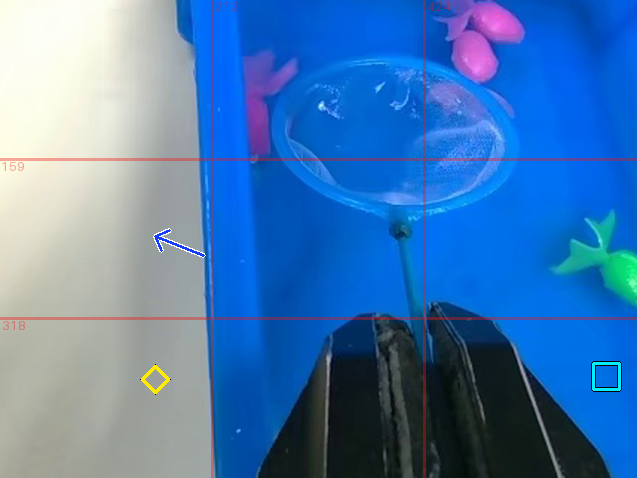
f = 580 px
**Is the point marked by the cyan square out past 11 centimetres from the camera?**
Yep

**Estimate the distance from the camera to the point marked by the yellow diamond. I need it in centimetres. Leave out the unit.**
17.2

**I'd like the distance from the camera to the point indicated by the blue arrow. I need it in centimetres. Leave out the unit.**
19.0

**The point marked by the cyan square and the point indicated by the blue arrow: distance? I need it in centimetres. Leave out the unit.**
16.5

